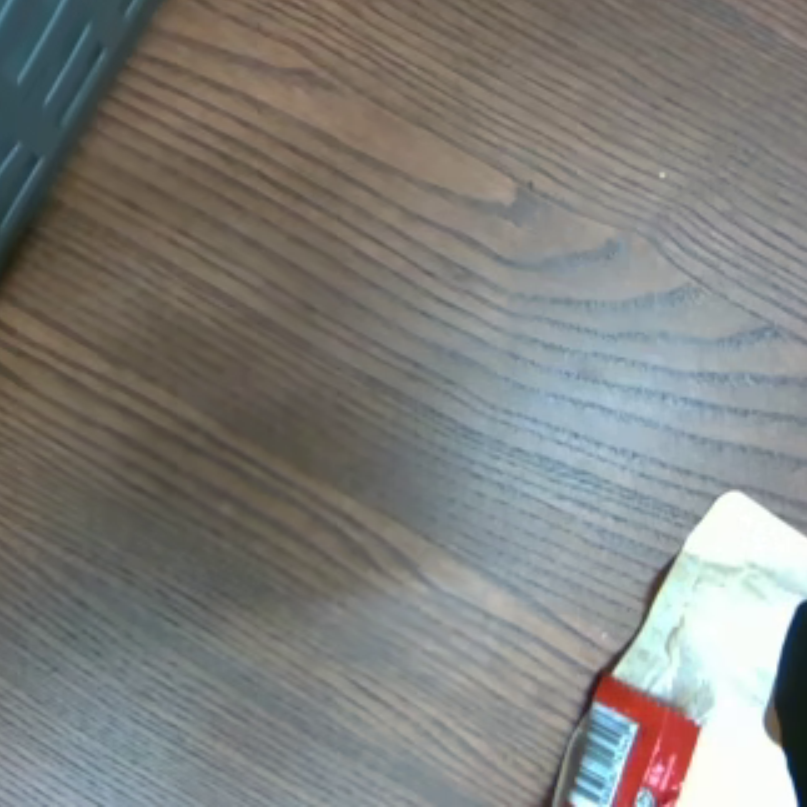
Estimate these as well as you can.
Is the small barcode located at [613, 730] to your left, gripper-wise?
no

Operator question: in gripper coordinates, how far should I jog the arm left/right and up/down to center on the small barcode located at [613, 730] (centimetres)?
right 9.0 cm / down 15.4 cm

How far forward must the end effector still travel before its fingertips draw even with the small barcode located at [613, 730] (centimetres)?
approx. 11.4 cm

